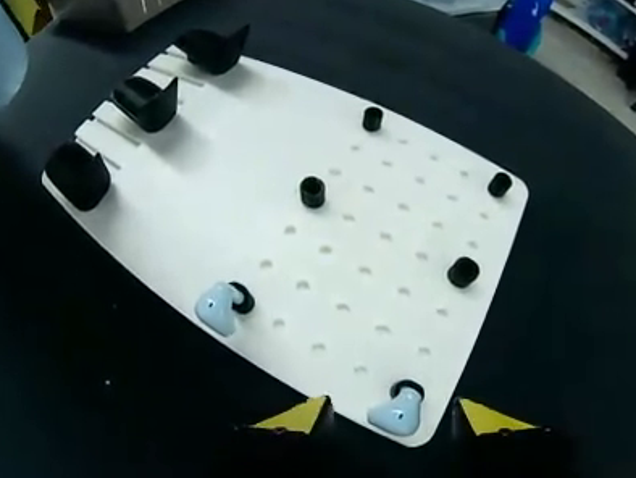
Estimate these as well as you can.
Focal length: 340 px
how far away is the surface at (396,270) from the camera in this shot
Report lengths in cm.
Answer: About 15.3 centimeters from the camera.
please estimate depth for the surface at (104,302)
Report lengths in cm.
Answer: It's 15.8 centimeters away.
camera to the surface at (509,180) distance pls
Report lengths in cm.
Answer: It's 16.0 centimeters away.
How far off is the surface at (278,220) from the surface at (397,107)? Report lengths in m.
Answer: I'd say 0.114 meters.
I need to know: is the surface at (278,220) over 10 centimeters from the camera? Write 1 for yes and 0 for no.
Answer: 1
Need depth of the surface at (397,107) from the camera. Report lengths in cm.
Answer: The surface at (397,107) sits about 21.1 centimeters away.
